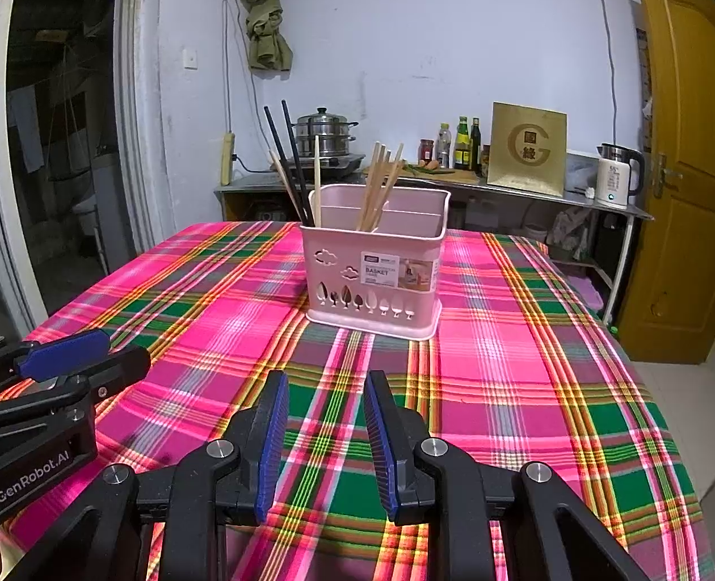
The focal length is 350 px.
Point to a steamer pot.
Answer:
(323, 132)

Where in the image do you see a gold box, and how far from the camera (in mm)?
[528, 149], 1056 mm

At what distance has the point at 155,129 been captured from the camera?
1033mm

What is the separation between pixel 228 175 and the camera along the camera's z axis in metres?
1.390

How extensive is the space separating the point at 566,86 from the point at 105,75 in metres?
3.034

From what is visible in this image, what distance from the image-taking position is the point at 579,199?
3.651 ft

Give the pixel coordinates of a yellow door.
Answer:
(689, 158)

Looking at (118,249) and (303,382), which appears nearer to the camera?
(303,382)

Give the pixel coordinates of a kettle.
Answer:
(618,175)

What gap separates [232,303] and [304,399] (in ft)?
0.651

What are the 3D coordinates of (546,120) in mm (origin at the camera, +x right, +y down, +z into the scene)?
(672, -586, 982)

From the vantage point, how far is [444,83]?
55.18 inches

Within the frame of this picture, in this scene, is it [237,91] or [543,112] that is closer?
[543,112]

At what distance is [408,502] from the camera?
0.209ft

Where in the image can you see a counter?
[496, 192]

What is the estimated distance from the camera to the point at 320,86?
154.3 cm

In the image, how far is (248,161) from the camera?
61.45 inches

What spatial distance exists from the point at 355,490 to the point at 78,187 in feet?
10.636

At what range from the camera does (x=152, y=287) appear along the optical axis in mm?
465

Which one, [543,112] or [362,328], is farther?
[543,112]

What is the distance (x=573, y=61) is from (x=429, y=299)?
167.9 centimetres

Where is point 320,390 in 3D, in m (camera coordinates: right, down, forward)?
(-0.031, 0.085, 0.288)
